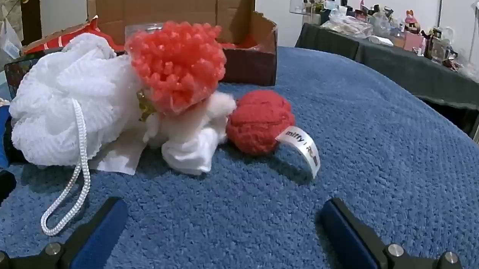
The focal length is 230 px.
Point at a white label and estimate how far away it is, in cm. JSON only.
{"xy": [292, 136], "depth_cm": 12.9}
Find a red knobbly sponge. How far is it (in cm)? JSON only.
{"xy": [263, 114], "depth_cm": 13.9}
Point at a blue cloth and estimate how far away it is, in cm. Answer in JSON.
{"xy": [220, 268], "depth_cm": 8.0}
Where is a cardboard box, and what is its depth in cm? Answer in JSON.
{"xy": [227, 4], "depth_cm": 42.5}
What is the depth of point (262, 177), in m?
0.129
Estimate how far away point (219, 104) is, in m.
0.137
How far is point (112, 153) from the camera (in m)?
0.137
